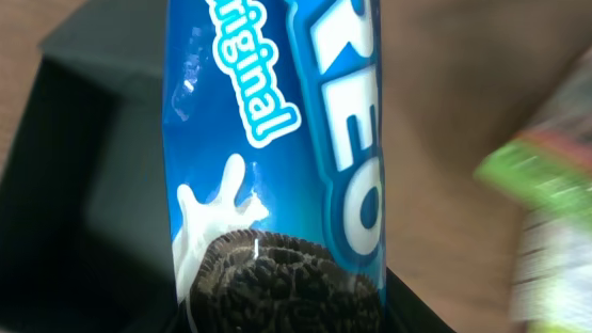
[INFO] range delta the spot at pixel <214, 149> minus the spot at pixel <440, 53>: -21.2 centimetres
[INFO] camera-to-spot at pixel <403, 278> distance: 25.2 centimetres
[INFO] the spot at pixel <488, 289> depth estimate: 24.3 centimetres
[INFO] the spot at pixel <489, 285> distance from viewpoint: 24.3 centimetres
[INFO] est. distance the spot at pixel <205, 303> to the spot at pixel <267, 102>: 3.8 centimetres
